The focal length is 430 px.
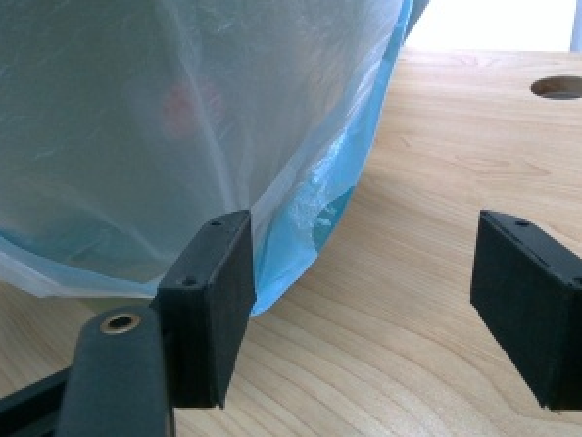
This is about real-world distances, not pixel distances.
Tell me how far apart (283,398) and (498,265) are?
0.119 m

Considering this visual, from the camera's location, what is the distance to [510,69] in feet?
1.263

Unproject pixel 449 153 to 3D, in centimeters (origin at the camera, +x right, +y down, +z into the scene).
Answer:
(11.3, -4.6, 29.5)

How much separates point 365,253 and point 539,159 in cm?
13.7

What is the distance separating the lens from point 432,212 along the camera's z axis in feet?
0.816

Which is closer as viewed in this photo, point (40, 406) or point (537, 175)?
point (40, 406)

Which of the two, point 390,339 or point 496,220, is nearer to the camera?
point 496,220

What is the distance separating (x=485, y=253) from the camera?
0.103 m

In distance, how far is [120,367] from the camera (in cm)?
6.3

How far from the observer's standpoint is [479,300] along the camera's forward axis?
0.360 ft

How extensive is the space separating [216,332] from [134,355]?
0.057ft

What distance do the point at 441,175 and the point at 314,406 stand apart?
173 mm

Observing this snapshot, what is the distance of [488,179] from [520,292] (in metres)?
0.200

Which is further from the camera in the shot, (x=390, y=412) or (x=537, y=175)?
(x=537, y=175)

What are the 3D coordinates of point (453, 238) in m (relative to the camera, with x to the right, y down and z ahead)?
(0.090, 0.011, 0.228)

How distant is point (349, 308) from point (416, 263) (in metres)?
0.044

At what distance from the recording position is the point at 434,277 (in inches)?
8.25

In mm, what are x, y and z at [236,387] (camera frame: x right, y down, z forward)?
(-24, 74, 189)

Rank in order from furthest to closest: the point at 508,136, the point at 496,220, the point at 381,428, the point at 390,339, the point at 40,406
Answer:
1. the point at 508,136
2. the point at 390,339
3. the point at 381,428
4. the point at 496,220
5. the point at 40,406

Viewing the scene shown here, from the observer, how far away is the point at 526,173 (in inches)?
10.12

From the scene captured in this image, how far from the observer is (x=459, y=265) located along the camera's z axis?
212 mm

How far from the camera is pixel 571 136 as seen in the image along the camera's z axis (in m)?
0.277

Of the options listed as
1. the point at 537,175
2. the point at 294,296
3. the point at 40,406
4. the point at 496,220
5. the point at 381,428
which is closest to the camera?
the point at 40,406
